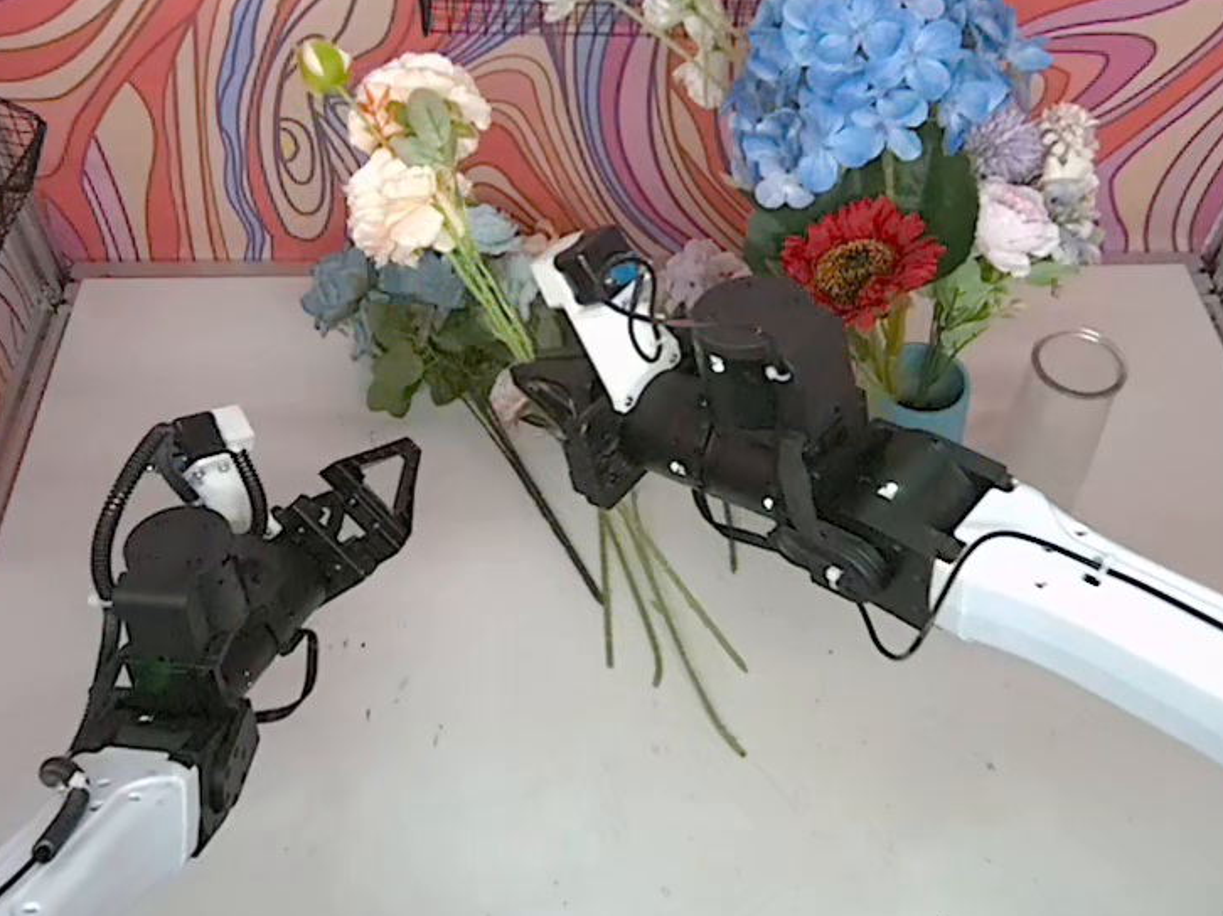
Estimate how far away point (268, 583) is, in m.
0.733
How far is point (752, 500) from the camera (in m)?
0.618
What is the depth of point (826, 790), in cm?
90.1
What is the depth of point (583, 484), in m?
0.675
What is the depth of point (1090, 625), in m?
0.509
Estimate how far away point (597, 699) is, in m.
0.946
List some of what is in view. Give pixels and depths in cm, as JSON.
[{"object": "white poppy flower stem", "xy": [676, 7], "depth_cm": 80.7}, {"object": "bright blue hydrangea stem", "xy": [858, 58], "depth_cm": 67.3}]
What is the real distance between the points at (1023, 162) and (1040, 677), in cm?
41.4
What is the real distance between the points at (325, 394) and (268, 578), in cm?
38.8
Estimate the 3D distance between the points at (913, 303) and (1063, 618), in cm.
35.2
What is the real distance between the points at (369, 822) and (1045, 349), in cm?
72.6
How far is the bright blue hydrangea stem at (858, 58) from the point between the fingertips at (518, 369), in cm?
26.3
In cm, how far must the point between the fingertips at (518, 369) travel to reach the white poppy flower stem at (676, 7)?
26.6
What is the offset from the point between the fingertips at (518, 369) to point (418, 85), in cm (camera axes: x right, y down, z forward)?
-5.0, -15.4, -7.2
